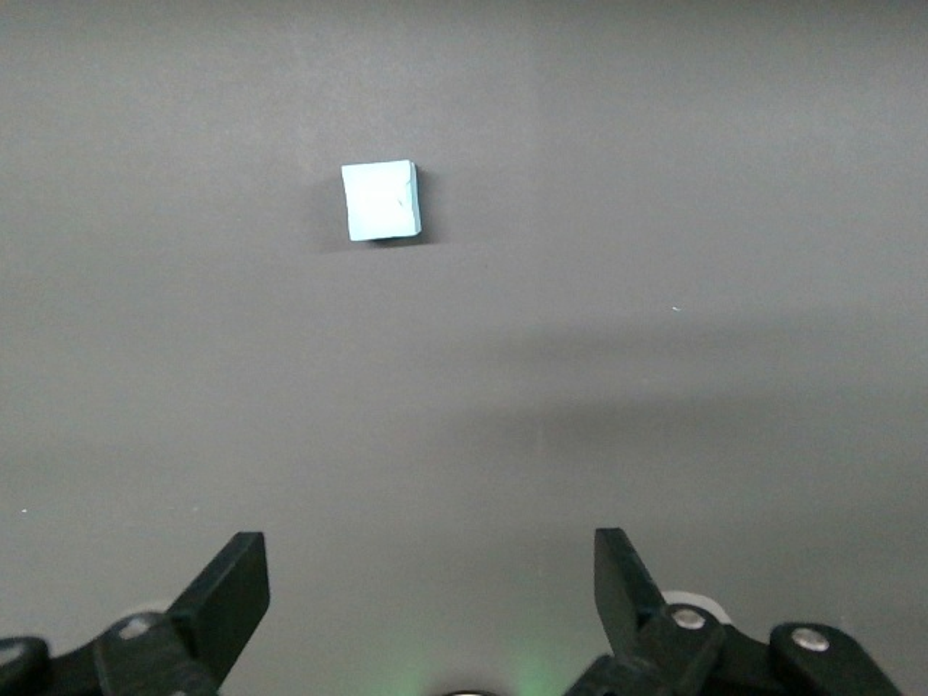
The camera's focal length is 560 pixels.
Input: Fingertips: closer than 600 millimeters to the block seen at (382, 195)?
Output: yes
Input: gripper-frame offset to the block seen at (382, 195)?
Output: left by 64 millimeters, up by 169 millimeters and forward by 328 millimeters
